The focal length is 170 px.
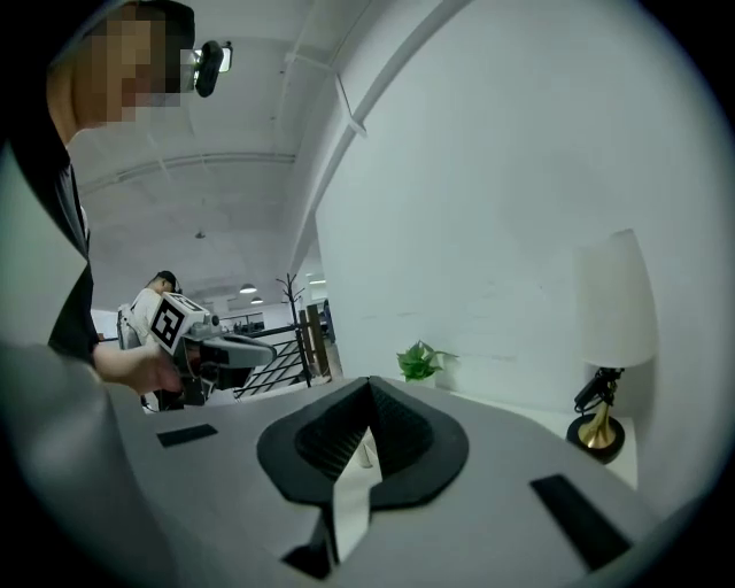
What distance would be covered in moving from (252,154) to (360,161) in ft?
7.318

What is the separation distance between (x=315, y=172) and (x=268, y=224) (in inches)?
132.65

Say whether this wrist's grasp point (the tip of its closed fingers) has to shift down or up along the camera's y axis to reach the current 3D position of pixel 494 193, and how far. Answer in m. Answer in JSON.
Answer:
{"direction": "up", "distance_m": 0.310}

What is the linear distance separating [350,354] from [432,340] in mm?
877

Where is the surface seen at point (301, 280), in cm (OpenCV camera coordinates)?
(-185.8, -30.8, 459.8)

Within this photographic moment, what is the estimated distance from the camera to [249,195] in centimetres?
279.0

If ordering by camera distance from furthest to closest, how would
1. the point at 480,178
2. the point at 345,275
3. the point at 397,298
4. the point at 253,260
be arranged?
the point at 253,260
the point at 345,275
the point at 397,298
the point at 480,178

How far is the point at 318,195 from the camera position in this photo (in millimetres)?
1435

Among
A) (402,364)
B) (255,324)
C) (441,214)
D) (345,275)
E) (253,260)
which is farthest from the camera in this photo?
(255,324)

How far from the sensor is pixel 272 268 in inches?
236.93

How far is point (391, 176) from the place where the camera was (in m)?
0.680

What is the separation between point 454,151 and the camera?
417 mm

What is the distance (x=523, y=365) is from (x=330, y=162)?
1.511 meters

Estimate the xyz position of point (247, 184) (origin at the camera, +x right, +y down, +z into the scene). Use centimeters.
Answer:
(-221.9, -197.2, 248.9)

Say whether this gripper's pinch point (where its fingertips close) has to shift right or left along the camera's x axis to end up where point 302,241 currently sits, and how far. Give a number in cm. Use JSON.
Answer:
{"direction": "left", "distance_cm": 95.2}

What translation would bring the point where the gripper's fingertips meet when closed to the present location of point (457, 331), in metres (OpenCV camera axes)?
(0.295, 0.075, 0.412)

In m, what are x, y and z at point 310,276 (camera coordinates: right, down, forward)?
(-1.689, -0.458, 4.880)

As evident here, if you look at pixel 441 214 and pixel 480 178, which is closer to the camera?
pixel 480 178

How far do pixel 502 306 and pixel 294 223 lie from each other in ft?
9.165

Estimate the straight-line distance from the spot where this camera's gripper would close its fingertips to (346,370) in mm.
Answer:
1541

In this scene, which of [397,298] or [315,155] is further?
[315,155]

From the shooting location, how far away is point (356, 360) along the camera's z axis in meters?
1.253

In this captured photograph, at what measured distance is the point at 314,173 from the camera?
1.422 metres

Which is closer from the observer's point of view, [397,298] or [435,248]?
[435,248]

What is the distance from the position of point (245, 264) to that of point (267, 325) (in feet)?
8.107

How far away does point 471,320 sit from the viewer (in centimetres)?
47.3

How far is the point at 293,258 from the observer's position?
3001 mm
